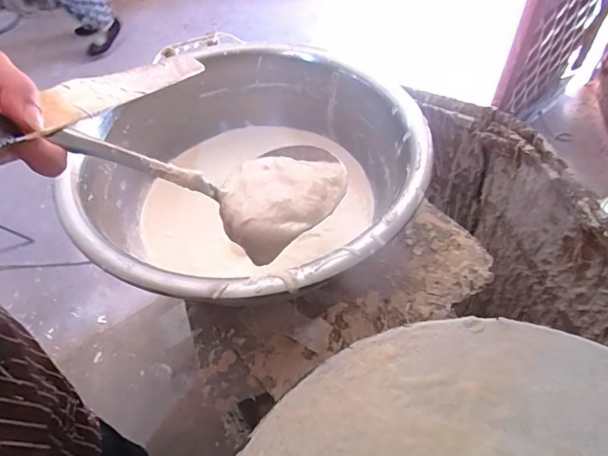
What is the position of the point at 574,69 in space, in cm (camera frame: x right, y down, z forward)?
(111.1, -65.1, 183.1)

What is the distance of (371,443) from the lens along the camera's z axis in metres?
0.29

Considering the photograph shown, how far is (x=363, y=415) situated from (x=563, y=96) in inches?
79.22

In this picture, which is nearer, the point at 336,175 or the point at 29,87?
the point at 29,87

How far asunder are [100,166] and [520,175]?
0.68 meters

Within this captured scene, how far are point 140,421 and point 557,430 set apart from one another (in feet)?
3.67

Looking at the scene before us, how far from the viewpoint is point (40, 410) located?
0.60m

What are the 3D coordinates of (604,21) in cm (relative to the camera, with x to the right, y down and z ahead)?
(114.9, -79.0, 170.3)

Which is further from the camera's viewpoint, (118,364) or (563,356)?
(118,364)

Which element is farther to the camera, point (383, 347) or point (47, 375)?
point (47, 375)

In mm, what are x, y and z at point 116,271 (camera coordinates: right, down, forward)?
(-210, 49, 499)

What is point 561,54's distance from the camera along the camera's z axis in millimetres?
1645

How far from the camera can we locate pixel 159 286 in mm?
481

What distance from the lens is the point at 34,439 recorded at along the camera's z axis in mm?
581

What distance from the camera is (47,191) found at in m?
1.70

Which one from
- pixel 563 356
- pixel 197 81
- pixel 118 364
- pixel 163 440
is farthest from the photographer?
pixel 118 364

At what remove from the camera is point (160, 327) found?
4.248ft

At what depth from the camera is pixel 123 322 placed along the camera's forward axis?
4.296 ft

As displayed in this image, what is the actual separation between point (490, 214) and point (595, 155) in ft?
3.56

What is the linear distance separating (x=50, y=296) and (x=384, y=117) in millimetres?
1184

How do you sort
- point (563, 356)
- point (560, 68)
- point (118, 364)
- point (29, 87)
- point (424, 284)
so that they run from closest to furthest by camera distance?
1. point (29, 87)
2. point (563, 356)
3. point (424, 284)
4. point (118, 364)
5. point (560, 68)

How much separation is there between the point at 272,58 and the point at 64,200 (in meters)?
0.44

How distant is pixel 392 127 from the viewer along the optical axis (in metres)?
0.69
